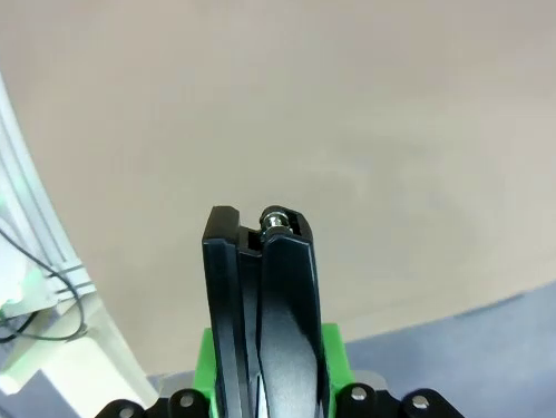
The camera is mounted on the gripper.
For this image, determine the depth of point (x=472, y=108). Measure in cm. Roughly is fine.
32 cm.
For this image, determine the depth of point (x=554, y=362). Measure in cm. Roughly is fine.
134 cm.
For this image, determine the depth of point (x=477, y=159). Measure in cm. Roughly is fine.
33 cm.
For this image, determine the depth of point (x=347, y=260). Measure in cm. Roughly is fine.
37 cm.
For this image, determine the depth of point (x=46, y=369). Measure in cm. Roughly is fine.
70 cm.
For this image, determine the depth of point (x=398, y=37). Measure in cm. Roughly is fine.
30 cm.
